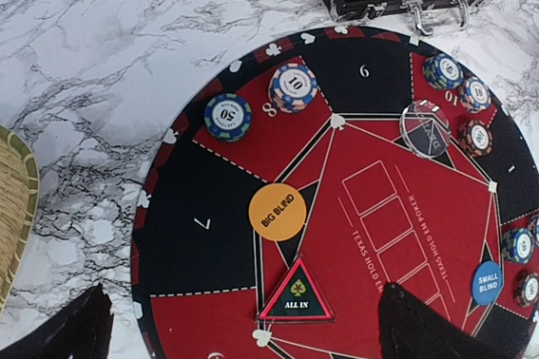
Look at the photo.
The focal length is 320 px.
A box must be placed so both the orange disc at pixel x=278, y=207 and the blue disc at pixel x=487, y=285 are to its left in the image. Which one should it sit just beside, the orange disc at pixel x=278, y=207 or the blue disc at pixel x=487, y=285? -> The blue disc
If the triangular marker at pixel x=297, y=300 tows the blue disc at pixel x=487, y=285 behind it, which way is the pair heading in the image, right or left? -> Left
